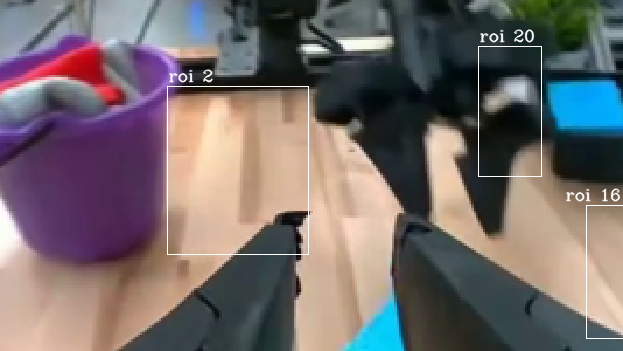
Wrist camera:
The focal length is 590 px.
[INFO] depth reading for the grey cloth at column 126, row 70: 0.462 meters.
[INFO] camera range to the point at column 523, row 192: 0.521 meters.
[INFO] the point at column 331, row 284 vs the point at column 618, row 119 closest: The point at column 331, row 284.
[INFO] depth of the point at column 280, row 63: 0.718 meters.
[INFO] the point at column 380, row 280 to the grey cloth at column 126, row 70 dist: 0.254 meters.
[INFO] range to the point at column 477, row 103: 0.413 meters.
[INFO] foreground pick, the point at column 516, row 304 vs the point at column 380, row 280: The point at column 516, row 304.
